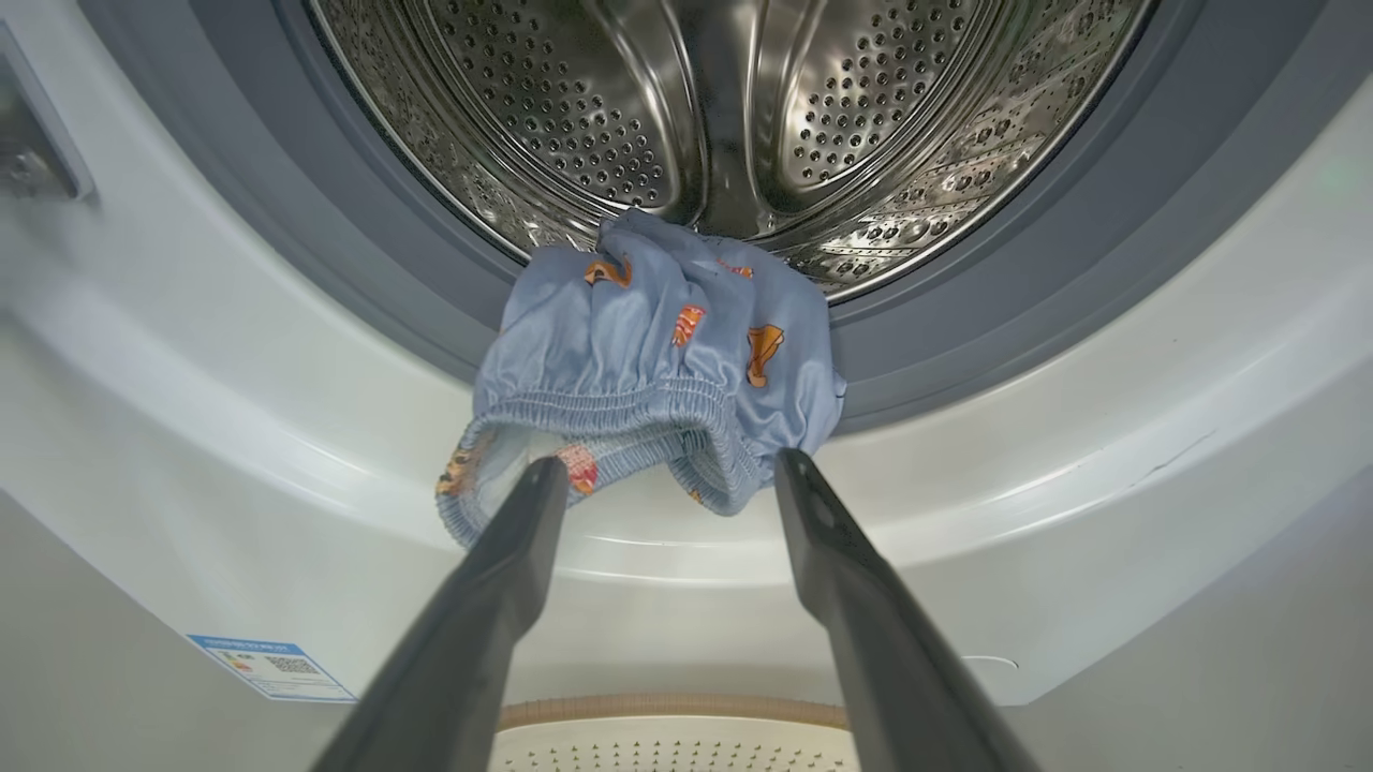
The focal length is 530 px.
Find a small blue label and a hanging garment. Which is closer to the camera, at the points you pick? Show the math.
Small blue label: at (268, 668), depth ≈ 31.4 cm
Hanging garment: at (654, 366), depth ≈ 15.8 cm
Comparison: 15.8 < 31.4
Closer to the camera: hanging garment
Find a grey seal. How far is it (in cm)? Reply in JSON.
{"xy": [943, 311], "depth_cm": 21.1}
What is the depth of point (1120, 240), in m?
0.163
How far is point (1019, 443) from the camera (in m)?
0.219
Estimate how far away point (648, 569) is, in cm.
25.0
